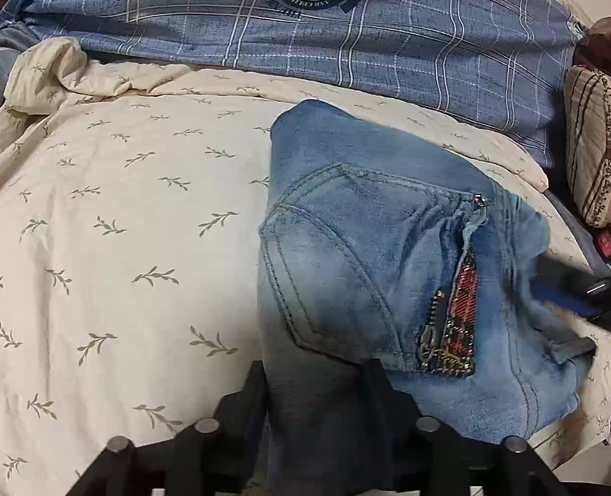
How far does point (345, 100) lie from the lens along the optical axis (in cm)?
35.2

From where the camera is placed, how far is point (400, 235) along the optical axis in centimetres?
14.0

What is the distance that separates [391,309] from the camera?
11.8cm

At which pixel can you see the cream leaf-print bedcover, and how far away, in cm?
(93, 248), 15.6 cm

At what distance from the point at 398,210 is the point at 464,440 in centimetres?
11.3

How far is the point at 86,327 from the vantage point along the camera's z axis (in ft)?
0.42

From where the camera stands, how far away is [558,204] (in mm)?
402

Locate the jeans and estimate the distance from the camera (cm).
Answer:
(364, 248), 13.2 cm

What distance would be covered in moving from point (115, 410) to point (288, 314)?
99mm

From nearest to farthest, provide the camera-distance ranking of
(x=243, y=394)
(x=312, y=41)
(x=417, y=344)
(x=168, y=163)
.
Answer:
(x=243, y=394) → (x=417, y=344) → (x=168, y=163) → (x=312, y=41)

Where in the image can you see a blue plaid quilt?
(364, 27)

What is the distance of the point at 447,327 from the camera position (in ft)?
0.37

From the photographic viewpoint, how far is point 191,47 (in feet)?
1.10

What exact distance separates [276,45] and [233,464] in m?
0.46

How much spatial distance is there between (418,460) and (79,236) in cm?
21.4

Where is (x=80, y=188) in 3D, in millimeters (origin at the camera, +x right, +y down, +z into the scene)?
(-171, -52, 182)

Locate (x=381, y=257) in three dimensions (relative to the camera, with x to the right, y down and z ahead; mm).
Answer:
(33, 4, 131)

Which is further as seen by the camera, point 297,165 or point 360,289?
point 297,165

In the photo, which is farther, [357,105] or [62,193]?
[357,105]

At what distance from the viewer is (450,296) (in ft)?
0.40
